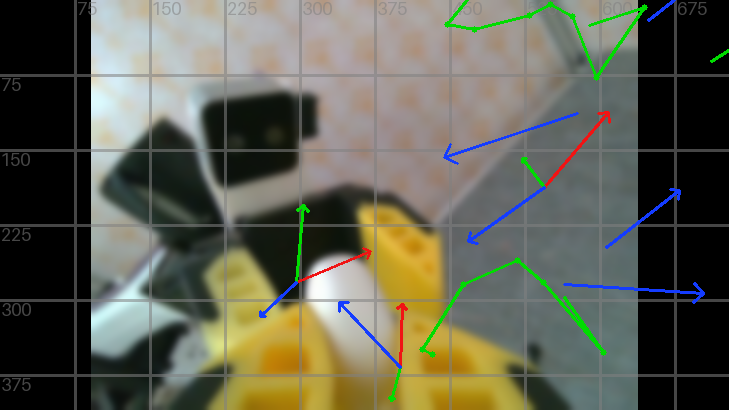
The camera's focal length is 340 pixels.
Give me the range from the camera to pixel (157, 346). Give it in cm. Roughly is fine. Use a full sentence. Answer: From where the picture was taken, pixel (157, 346) is about 42 cm away.
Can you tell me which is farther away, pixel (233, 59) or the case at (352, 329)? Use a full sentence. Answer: Measured from the camera, the farther of pixel (233, 59) and the case at (352, 329) is pixel (233, 59).
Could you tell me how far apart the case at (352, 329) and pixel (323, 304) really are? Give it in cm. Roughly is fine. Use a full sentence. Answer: The Euclidean distance from the case at (352, 329) to pixel (323, 304) measures 1 cm.
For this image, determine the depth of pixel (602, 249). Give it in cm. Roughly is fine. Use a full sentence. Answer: The distance between the lens and pixel (602, 249) is 45 cm.
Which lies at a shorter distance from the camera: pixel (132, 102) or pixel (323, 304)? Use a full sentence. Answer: Looking at pixel (132, 102) and pixel (323, 304), what sits nearer the lens is pixel (323, 304).
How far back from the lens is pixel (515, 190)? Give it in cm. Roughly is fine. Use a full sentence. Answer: The distance from the camera to pixel (515, 190) is 62 cm.
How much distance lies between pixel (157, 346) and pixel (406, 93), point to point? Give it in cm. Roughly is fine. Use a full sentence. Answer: From pixel (157, 346) to pixel (406, 93) it is 60 cm.
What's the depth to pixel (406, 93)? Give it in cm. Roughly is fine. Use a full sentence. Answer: Measured from the camera, pixel (406, 93) is 69 cm away.
